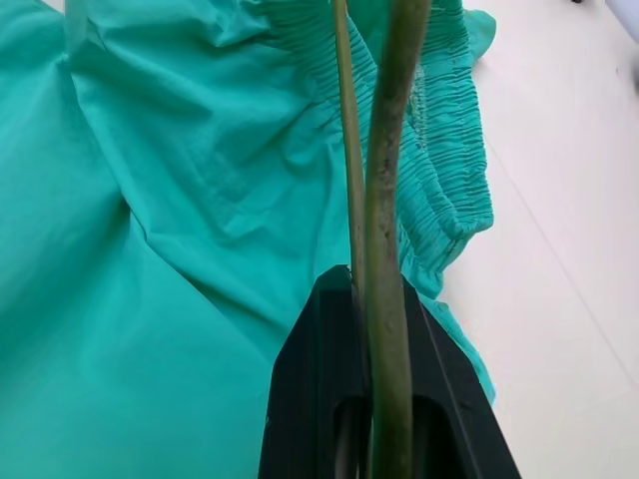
Prompt: Point 259,272 and point 540,417: which of them is farther from the lens? Answer in a sentence.
Response: I'd go with point 540,417.

Prompt: Tell me how far into the scene point 54,55 sits, measured from the camera. Use centimetres. Answer in a sentence.
Response: The depth is 14.8 cm.

Prompt: What's the distance to point 435,105 from the camera position in centimetres? Tell me briefly.
Response: Roughly 14.0 cm.

Prompt: What's the range from the camera to point 441,74 in centimetres? Answer in a sentence.
Response: It's 14.2 cm away.

Prompt: Camera distance of point 50,137 in centimetres? Tell me briefly.
Response: About 14.4 cm from the camera.

